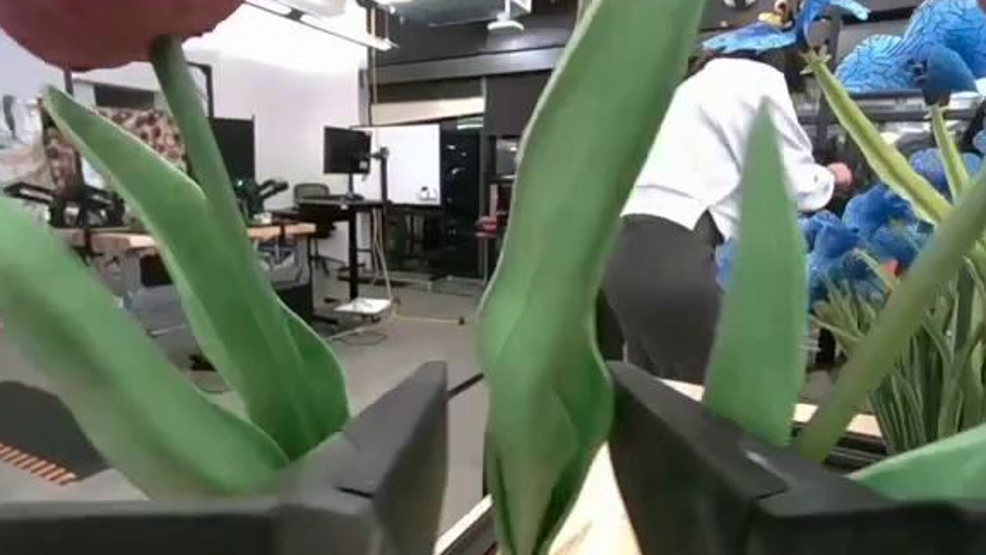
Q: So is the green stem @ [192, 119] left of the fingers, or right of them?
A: left
